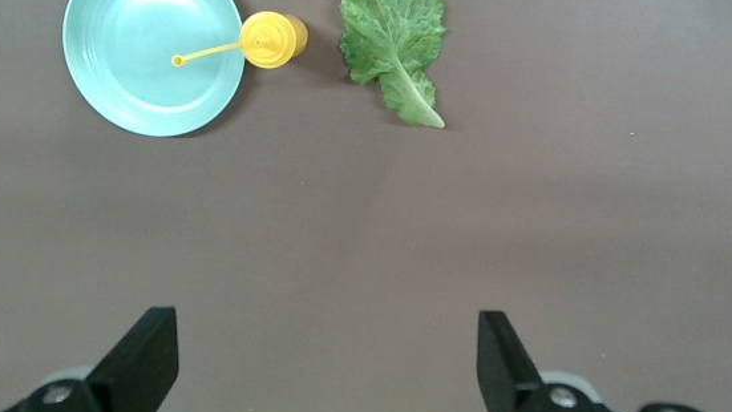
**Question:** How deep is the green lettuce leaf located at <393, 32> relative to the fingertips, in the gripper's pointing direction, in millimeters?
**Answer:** 398 mm

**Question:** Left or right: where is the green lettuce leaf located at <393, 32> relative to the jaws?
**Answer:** right

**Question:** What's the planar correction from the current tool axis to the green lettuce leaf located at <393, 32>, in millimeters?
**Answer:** right by 44 mm, up by 123 mm

